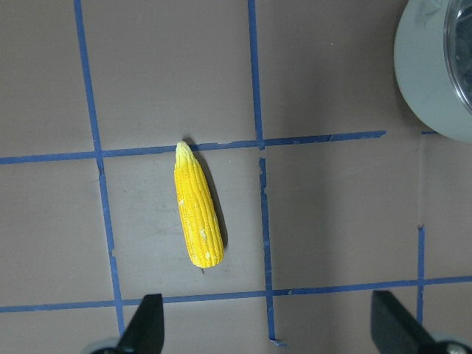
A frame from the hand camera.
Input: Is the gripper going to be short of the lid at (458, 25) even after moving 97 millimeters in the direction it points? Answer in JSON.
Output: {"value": true}
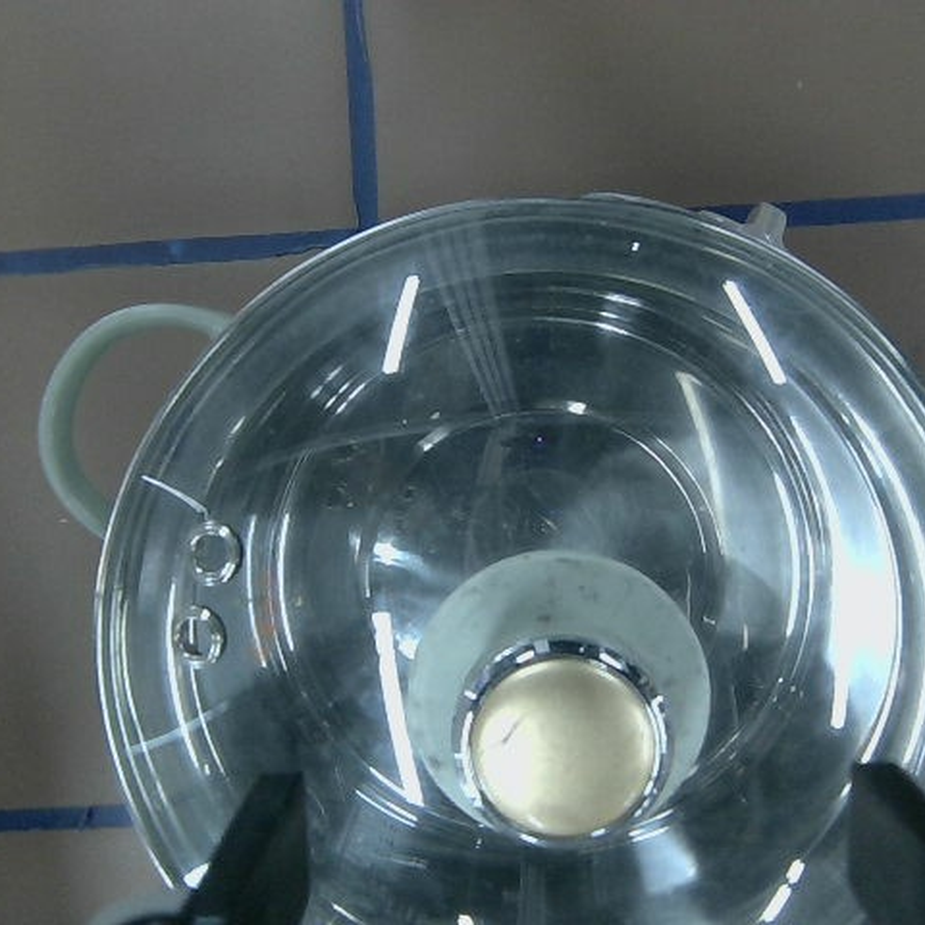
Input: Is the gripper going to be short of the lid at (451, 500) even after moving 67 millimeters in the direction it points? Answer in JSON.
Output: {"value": true}
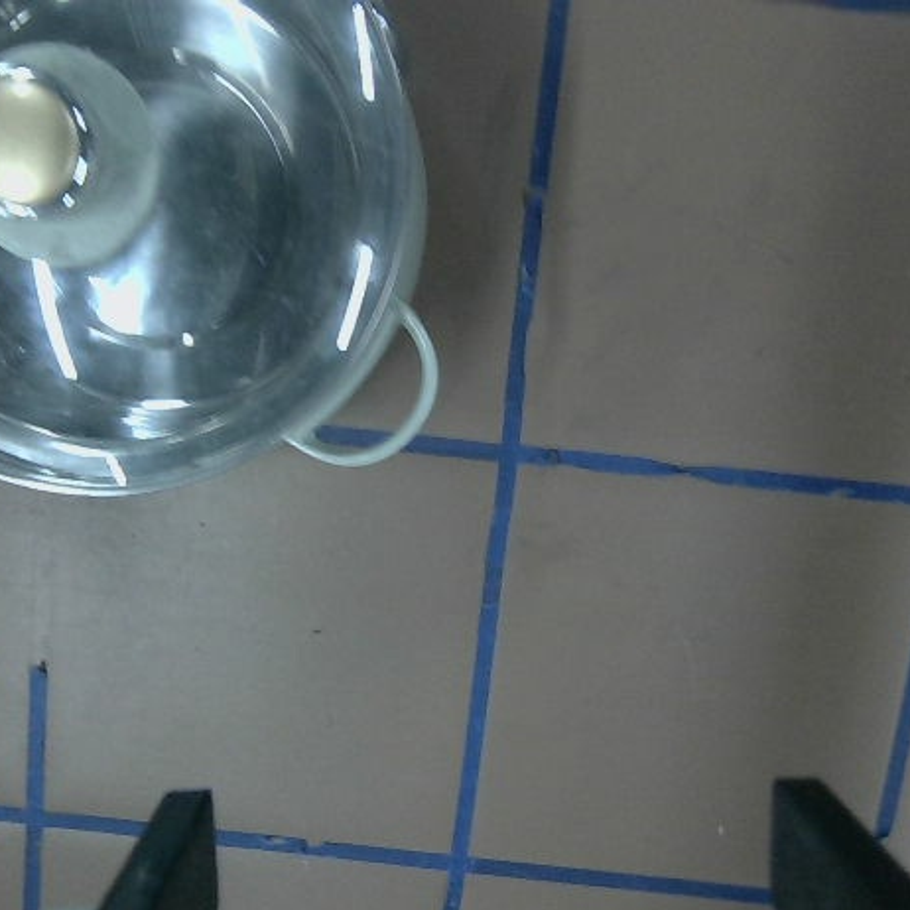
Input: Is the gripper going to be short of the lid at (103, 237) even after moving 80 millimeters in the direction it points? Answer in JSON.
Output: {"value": true}
